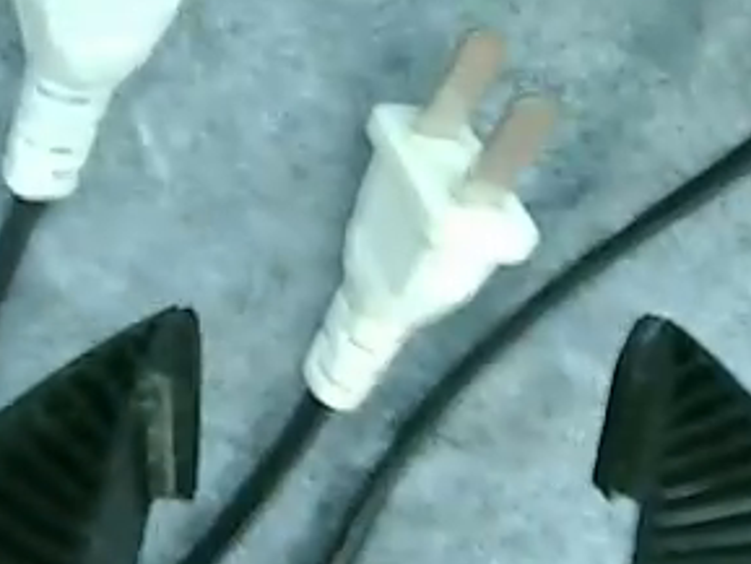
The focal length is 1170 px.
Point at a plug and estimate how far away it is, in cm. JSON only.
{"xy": [437, 219], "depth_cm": 13.9}
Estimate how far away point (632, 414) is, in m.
0.109
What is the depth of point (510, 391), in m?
0.163
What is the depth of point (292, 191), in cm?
15.4
